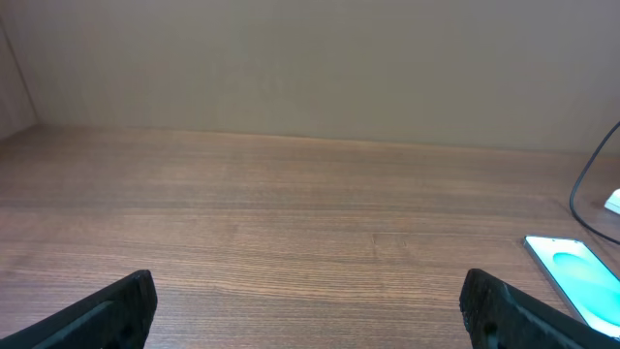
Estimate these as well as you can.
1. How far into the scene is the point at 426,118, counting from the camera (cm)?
61.6
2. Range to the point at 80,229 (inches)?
14.2
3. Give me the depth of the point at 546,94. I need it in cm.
58.9
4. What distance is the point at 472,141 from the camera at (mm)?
639
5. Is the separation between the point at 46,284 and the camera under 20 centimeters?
No
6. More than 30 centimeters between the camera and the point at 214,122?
Yes
